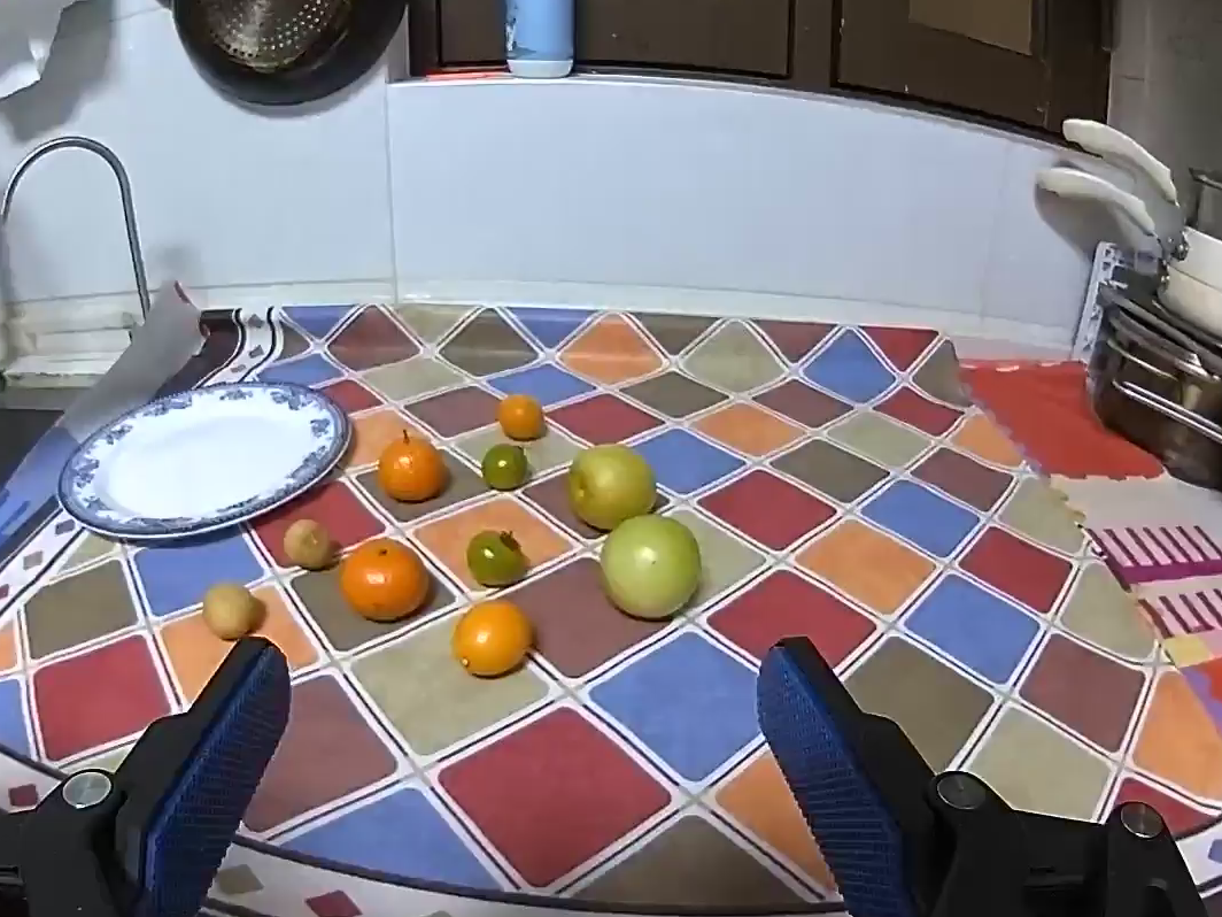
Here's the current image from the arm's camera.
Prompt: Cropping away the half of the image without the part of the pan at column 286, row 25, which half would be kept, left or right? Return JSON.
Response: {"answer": "left"}

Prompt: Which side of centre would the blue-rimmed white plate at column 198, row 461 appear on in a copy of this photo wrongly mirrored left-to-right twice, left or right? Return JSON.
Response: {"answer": "left"}

